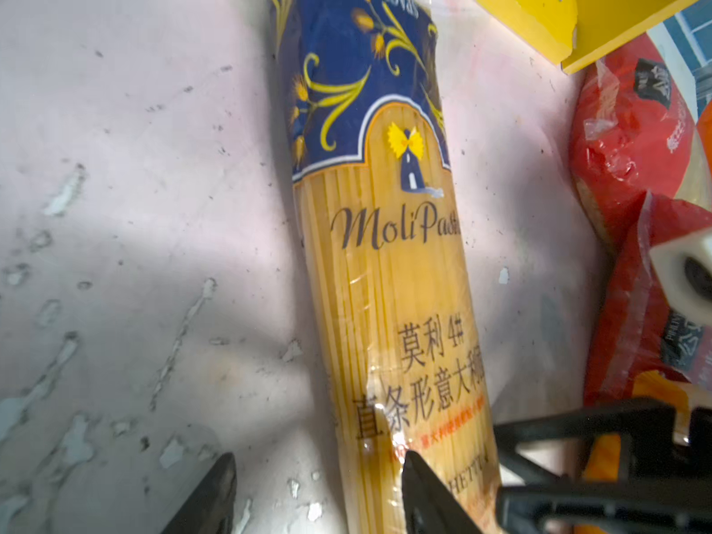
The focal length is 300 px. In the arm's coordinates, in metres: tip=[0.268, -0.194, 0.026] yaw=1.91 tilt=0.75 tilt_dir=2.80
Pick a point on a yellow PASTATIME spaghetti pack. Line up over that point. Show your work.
Yellow PASTATIME spaghetti pack: at (362, 103)
Going straight down, the gripper lands at: (289, 445)
Offset right in the picture ~ 0.010 m
Offset up in the picture ~ 0.108 m
Picture right, in the arm's axes = (cos(yaw), sin(yaw)) = (cos(1.91), sin(1.91)) = (-0.333, 0.943)
Picture up, in the arm's axes = (-sin(yaw), cos(yaw)) = (-0.943, -0.333)
Move = offset right * picture right + offset up * picture up = 0.010 * (-0.333, 0.943) + 0.108 * (-0.943, -0.333) = (-0.105, -0.027) m
Goal = tip + move = (0.268, -0.194) + (-0.105, -0.027) = (0.163, -0.221) m
Distance to move = sqrt((-0.105)**2 + (-0.027)**2) = 0.108 m
Lined up already (within 0.02 m)? 0.108 >= 0.02, so no
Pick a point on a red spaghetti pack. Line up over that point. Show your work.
Red spaghetti pack: at (636, 147)
Going straight down, the gripper lands at: (289, 445)
Offset right in the picture ~ 0.236 m
Offset up in the picture ~ 0.151 m
Picture right, in the arm's axes = (cos(yaw), sin(yaw)) = (cos(1.91), sin(1.91)) = (-0.333, 0.943)
Picture up, in the arm's axes = (-sin(yaw), cos(yaw)) = (-0.943, -0.333)
Move = offset right * picture right + offset up * picture up = 0.236 * (-0.333, 0.943) + 0.151 * (-0.943, -0.333) = (-0.221, 0.172) m
Goal = tip + move = (0.268, -0.194) + (-0.221, 0.172) = (0.047, -0.022) m
Distance to move = sqrt((-0.221)**2 + 0.172**2) = 0.280 m
Lined up already (within 0.02 m)? 0.280 >= 0.02, so no
